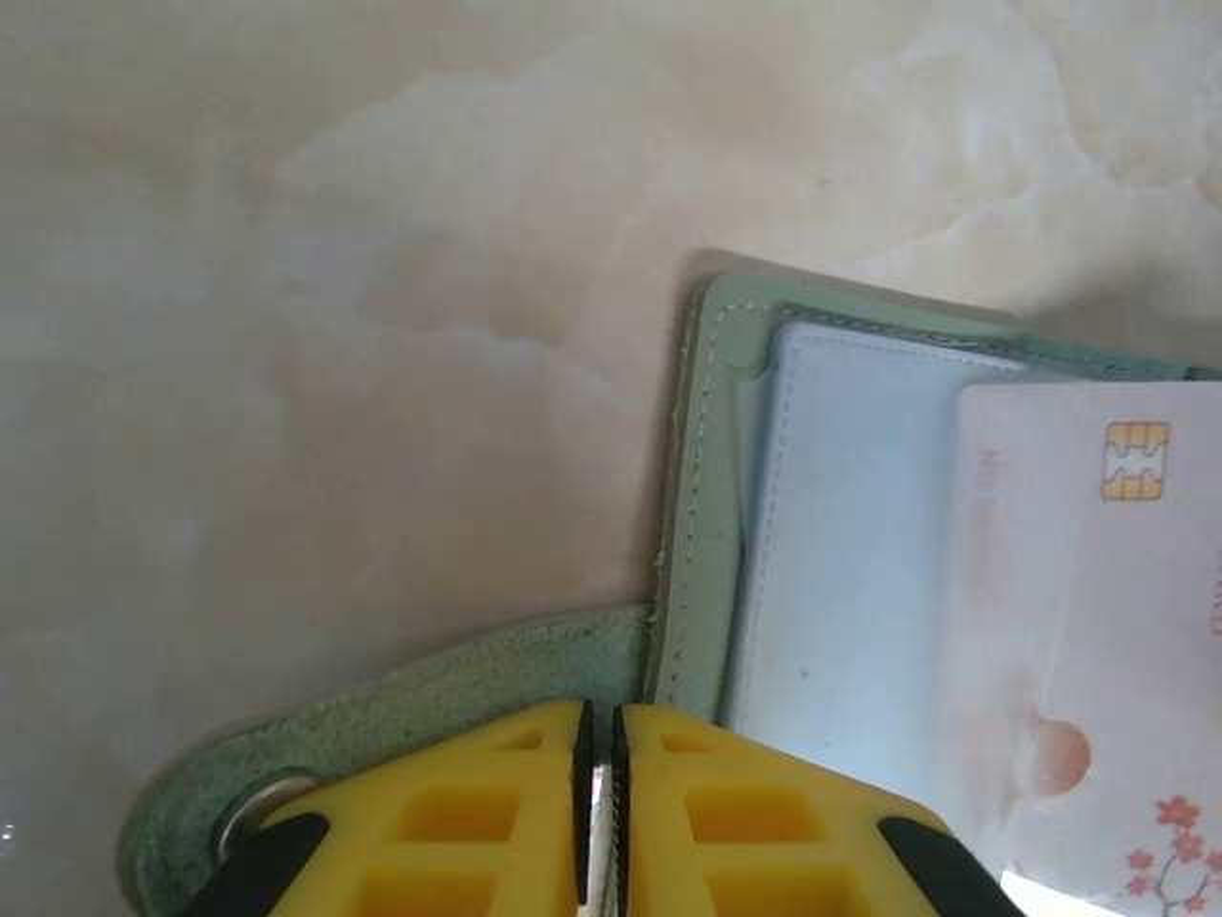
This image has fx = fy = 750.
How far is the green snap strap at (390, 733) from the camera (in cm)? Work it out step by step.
Physical size ~ 6.2 cm
Endpoints: (115, 863), (646, 614)
Size in the image = sqrt((646 - 115)**2 + (863 - 614)**2) = 586 px
Depth = focal length * physical size / size in the image = 750 * 6.2 / 586 = 7.9 cm
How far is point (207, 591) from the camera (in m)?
0.07
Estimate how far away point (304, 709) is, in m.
0.08
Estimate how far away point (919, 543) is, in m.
0.10
